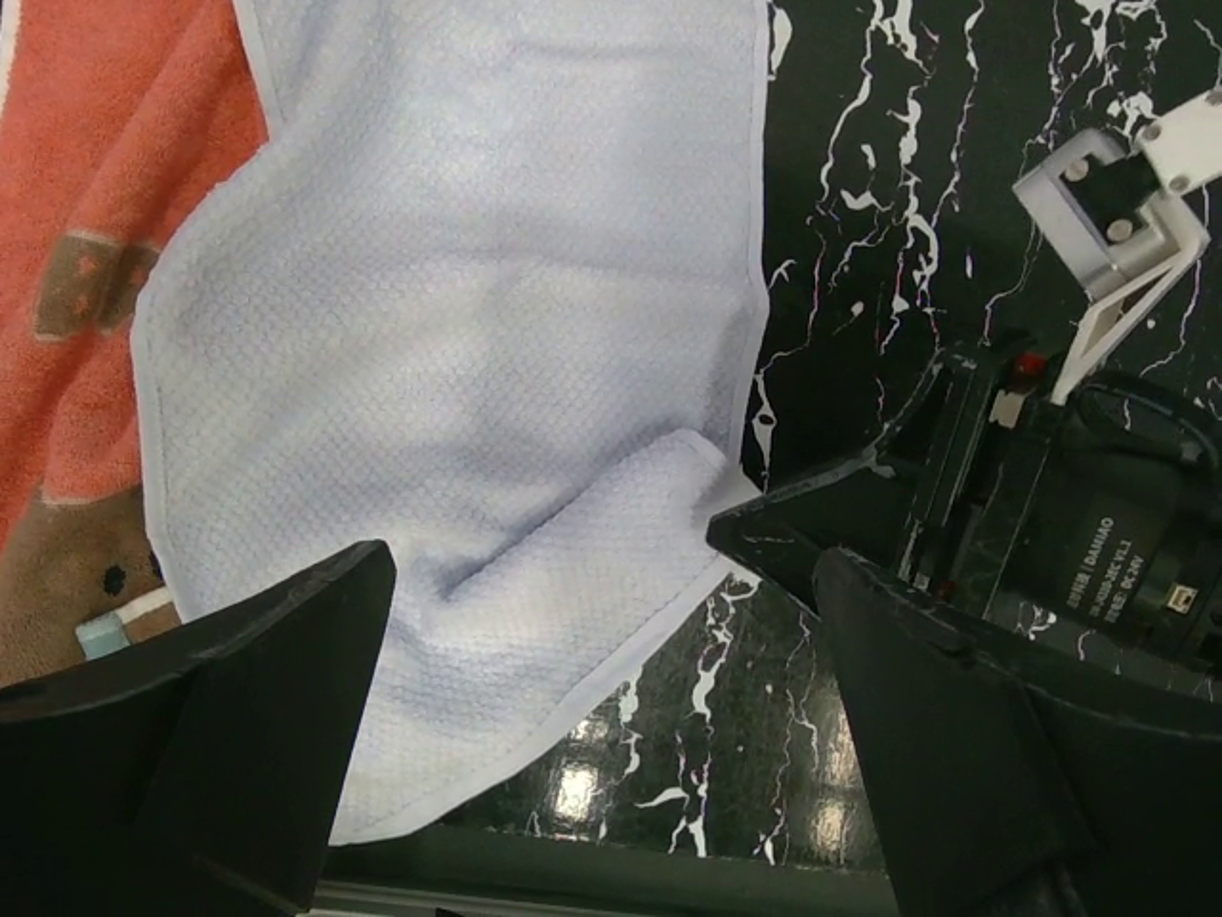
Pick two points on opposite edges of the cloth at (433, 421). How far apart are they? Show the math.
Real size ≈ 22.9 cm
Endpoints: (140, 421), (741, 421)
Size in the image = 741 - 140 = 601 px
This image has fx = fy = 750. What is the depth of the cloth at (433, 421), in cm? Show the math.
Depth = focal length · real size / size in the image = 750 · 22.9 / 601 = 28.6 cm
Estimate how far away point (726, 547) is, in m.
0.289
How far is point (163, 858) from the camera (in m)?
0.074
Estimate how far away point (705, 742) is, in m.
0.333
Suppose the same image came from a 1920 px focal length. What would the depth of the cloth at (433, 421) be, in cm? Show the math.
Depth = focal length · real size / size in the image = 1920 · 22.9 / 601 = 73.2 cm
